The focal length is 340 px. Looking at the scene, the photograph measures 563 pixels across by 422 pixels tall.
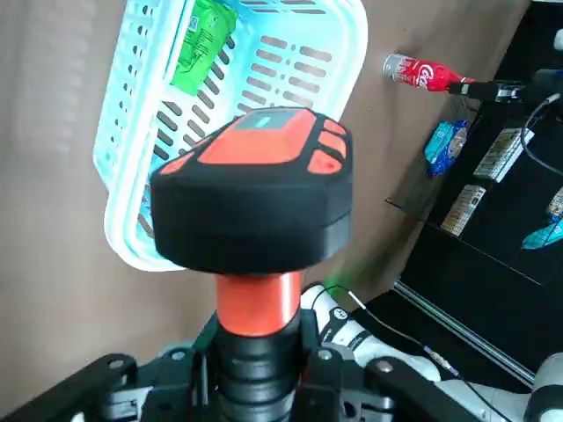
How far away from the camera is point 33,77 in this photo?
342 millimetres

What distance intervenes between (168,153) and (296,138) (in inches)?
16.13

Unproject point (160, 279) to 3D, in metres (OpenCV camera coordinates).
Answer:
(-0.209, 0.108, 0.581)

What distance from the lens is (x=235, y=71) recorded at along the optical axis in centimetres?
48.3

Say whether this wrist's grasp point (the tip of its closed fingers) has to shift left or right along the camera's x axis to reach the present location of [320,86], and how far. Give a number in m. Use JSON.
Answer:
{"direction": "right", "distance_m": 0.053}

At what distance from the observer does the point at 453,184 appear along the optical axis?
3.817 ft

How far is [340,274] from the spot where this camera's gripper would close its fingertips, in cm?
94.4

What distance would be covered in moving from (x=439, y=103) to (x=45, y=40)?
92.5cm

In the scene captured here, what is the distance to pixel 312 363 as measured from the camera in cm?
10.2

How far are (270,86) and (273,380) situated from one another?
1.370ft

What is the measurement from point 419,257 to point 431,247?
0.07 meters

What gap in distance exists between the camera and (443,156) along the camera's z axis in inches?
40.32

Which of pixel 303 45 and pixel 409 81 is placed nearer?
pixel 303 45

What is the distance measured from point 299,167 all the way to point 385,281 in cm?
140.2

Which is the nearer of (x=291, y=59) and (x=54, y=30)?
(x=54, y=30)

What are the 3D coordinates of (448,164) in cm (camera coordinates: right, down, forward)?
(51.5, -16.0, 105.9)

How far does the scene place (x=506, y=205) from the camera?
0.96 meters

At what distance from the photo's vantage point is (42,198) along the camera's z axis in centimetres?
40.0

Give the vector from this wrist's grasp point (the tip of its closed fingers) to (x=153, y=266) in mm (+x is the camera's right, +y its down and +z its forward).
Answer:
(-117, -1, 173)

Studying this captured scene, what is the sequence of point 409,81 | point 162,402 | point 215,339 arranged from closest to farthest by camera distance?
point 162,402
point 215,339
point 409,81

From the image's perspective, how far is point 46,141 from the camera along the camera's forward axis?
0.38 m

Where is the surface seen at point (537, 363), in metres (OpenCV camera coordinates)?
(0.870, 0.507, 1.160)

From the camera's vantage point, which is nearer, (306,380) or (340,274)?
(306,380)

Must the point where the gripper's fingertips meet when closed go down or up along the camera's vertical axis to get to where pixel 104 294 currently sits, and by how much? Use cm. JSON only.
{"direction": "down", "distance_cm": 7.0}

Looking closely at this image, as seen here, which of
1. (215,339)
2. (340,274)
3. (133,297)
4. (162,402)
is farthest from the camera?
(340,274)

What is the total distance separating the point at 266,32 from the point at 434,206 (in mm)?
1026

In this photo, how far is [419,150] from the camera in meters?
1.01
